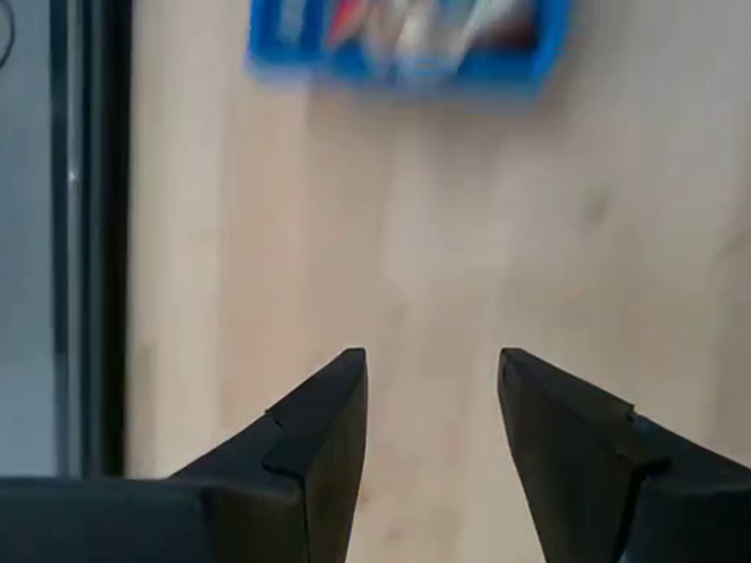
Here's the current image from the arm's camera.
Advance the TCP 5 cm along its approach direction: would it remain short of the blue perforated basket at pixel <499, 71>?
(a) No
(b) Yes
b
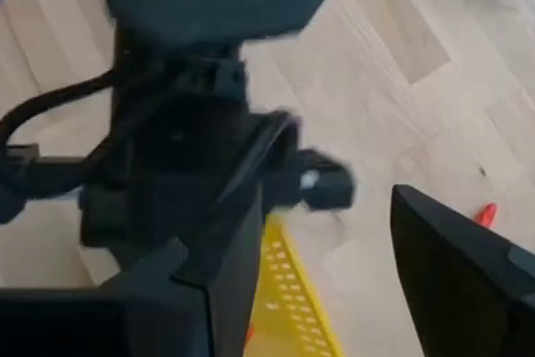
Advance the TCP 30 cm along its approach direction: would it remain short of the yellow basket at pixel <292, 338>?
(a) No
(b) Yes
a
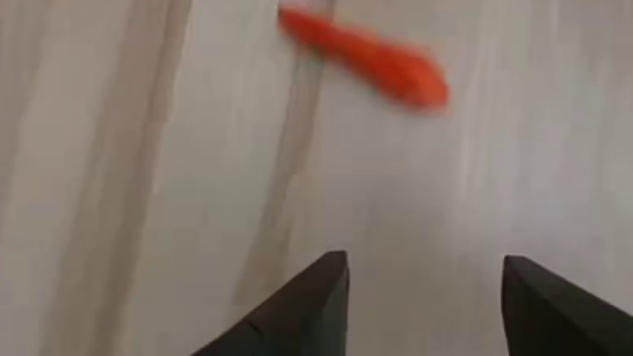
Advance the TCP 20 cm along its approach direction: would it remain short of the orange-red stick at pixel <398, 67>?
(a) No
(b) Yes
a
